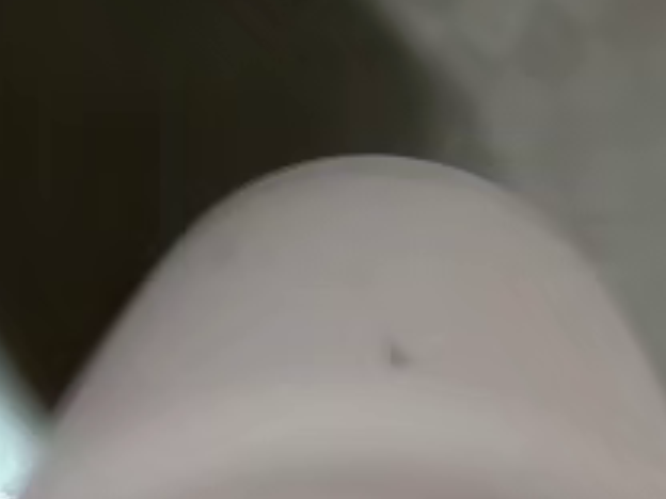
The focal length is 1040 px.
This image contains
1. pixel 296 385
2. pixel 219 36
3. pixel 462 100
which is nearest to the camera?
pixel 296 385

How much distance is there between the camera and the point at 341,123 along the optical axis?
15.1cm

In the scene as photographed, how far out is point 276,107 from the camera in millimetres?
145

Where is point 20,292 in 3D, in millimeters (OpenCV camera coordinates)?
(-41, 6, 134)

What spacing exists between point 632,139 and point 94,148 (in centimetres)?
9.4

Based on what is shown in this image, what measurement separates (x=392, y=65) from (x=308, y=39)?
0.047ft

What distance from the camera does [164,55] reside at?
0.445 ft

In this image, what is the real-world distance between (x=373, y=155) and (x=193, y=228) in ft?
0.098

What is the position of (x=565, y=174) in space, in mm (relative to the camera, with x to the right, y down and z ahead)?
(38, -13, 175)

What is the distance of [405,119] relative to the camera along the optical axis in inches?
6.16

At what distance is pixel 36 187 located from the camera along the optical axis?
0.132 m

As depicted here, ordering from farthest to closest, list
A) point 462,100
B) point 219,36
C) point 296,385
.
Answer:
1. point 462,100
2. point 219,36
3. point 296,385

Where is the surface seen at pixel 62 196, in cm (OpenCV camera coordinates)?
(-3.5, -0.7, 13.4)

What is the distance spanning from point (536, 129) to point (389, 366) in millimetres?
92

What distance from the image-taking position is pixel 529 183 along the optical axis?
0.562ft

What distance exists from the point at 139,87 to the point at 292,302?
4.6cm

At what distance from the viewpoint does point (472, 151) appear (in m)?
0.164

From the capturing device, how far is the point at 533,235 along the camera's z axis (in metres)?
0.171

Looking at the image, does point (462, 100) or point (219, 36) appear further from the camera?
point (462, 100)

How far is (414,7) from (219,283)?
58mm

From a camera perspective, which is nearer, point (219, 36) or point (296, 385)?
point (296, 385)

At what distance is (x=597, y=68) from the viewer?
0.564 ft

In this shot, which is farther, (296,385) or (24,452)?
(24,452)
